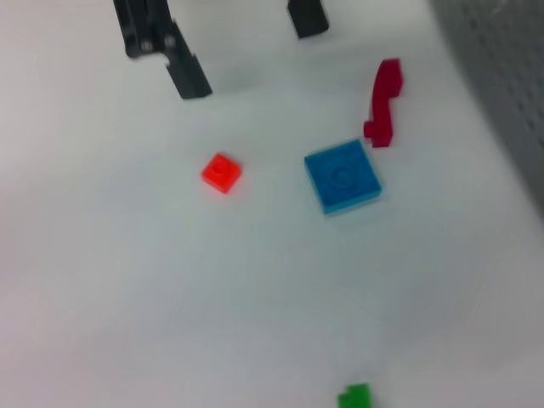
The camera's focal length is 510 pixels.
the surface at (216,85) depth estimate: 305 mm
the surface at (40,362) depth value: 254 mm
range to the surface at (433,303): 256 mm
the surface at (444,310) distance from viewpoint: 254 mm
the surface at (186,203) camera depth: 280 mm
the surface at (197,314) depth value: 258 mm
